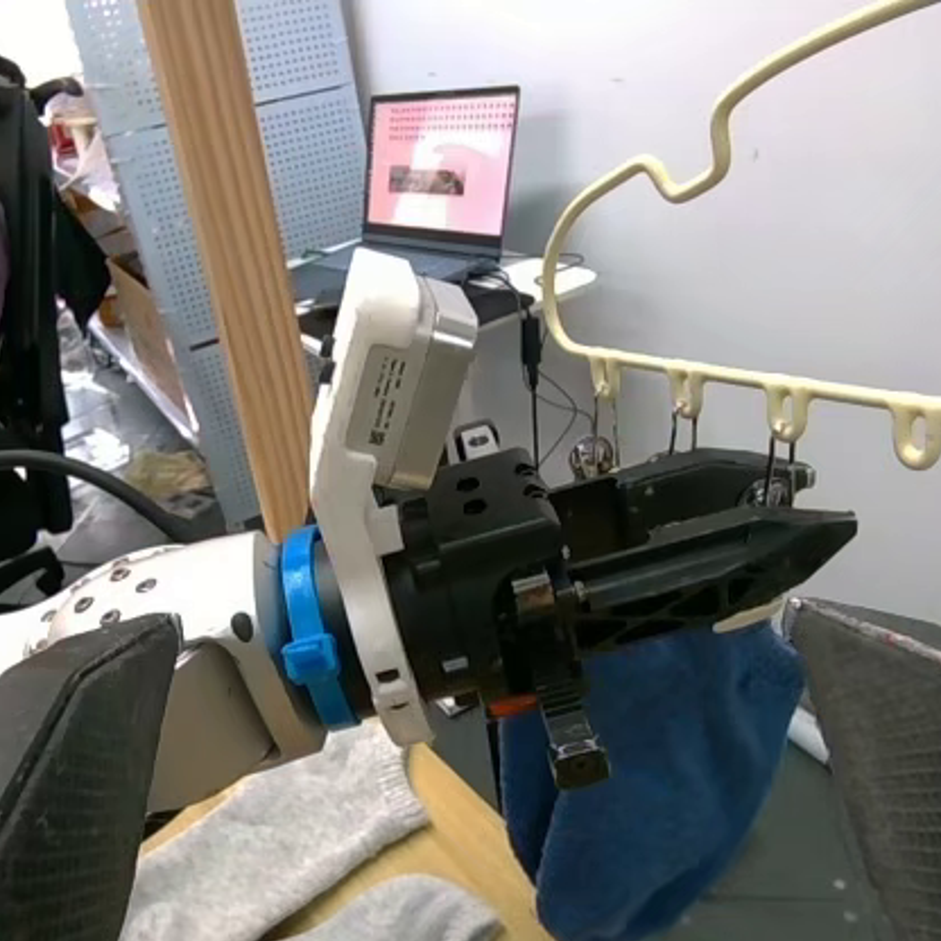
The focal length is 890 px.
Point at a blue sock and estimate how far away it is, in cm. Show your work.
Position in the image: (693, 706)
Endpoints: (509, 831), (780, 749)
Size in the image = sqrt((780 - 509)**2 + (831 - 749)**2) = 283 px
True size ~ 10.8 cm
Distance from the camera = focal length * true size / size in the image = 890 * 10.8 / 283 = 34.0 cm
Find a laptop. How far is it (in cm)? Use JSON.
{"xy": [442, 145], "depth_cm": 140.6}
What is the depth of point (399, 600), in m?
0.216
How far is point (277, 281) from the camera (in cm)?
51.7
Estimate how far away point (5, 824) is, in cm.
6.4
